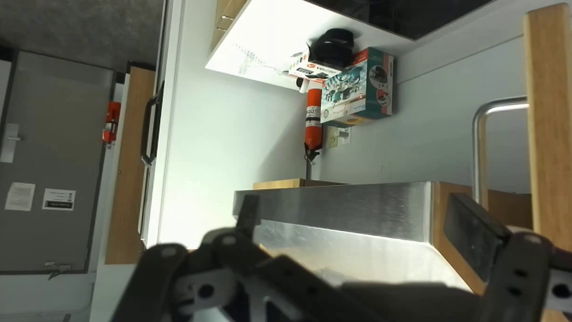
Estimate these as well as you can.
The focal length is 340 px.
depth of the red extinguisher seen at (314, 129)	1.72 m
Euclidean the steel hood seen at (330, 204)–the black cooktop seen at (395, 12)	0.74 m
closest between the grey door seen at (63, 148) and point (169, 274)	Point (169, 274)
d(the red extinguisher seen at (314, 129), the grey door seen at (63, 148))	3.46 m
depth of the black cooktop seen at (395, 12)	1.05 m
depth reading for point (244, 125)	1.71 m
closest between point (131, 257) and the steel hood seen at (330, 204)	The steel hood seen at (330, 204)
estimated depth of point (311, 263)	0.93 m
